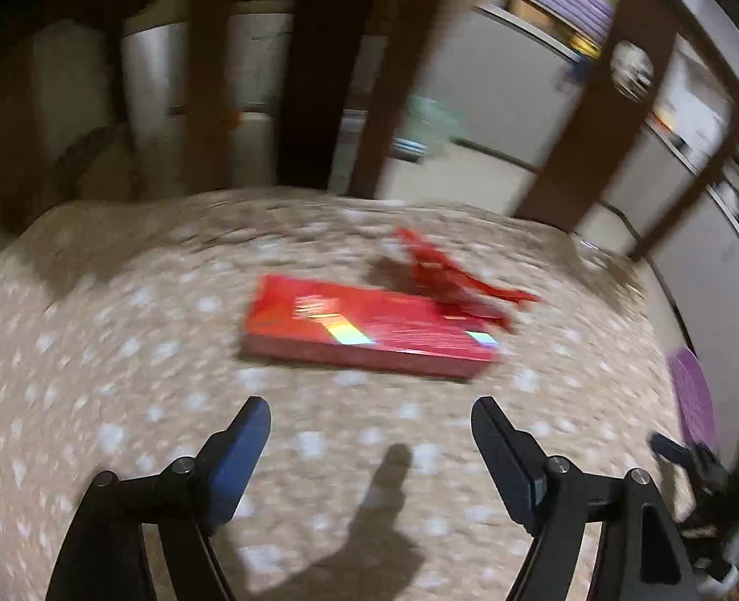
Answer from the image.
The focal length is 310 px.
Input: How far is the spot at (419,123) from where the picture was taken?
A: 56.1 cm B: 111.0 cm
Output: B
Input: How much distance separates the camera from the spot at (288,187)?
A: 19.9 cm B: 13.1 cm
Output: A
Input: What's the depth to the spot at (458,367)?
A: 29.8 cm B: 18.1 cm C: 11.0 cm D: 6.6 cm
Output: B
